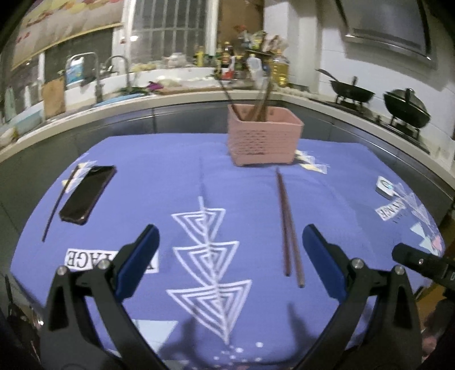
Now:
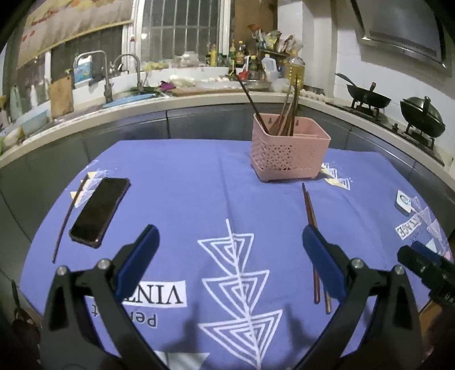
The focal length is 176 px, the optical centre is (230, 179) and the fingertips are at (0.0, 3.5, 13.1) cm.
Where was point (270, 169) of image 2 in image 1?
[243, 153]
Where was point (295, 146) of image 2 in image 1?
[267, 131]
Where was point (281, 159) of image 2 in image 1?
[254, 144]
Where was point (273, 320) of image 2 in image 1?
[241, 290]
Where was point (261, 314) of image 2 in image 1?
[229, 283]
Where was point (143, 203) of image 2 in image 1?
[126, 186]
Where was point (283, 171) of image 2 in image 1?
[256, 155]
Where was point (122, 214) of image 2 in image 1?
[108, 195]
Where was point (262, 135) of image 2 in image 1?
[235, 122]
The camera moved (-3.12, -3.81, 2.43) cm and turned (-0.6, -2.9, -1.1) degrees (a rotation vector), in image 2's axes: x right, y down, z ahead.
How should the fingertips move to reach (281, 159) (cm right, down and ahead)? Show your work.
Match in image 1: (254, 144)
Lens distortion: too large to triangulate
Depth by eye ≈ 33.9 cm
Right of the camera ≈ 10.2 cm
Down from the camera ≈ -4.0 cm
Offset = (right, down, depth) - fingertips = (10.2, -4.0, 33.9) - (0.0, 3.5, 13.1) = (10.2, -7.5, 20.8) cm
Between the fingers? no
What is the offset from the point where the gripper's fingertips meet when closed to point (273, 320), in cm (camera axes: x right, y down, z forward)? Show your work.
Match in image 1: (241, 290)
Lens distortion: too large to triangulate
Depth by eye ≈ 15.3 cm
Right of the camera ≈ 5.0 cm
Down from the camera ≈ 16.7 cm
Offset = (right, down, depth) - fingertips = (5.0, 16.7, 15.3) - (0.0, 3.5, 13.1) = (5.0, 13.2, 2.2) cm
Between the fingers? no
